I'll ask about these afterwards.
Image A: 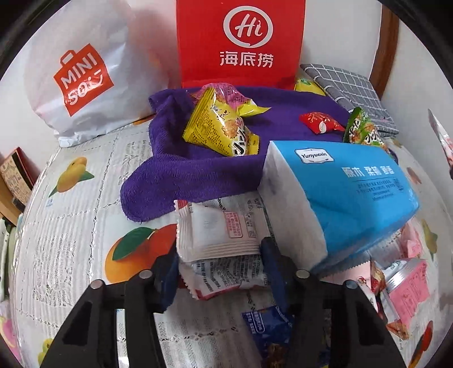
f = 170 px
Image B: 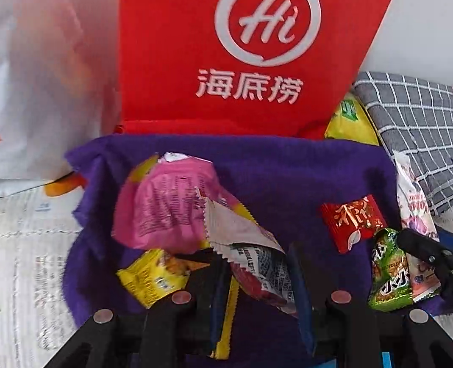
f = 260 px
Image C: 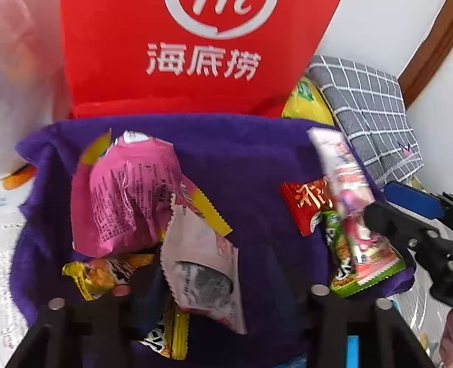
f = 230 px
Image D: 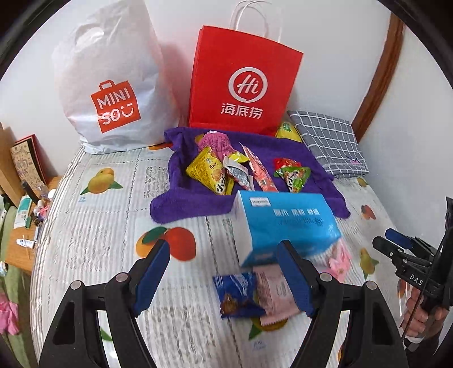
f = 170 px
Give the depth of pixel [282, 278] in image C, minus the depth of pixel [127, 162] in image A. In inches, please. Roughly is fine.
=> -4 inches
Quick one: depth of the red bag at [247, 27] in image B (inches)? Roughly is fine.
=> 7 inches
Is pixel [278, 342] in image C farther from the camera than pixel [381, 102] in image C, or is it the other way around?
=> pixel [381, 102] in image C
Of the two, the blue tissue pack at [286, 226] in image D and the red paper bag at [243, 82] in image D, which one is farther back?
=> the red paper bag
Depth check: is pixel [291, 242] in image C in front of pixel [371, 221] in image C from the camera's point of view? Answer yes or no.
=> no
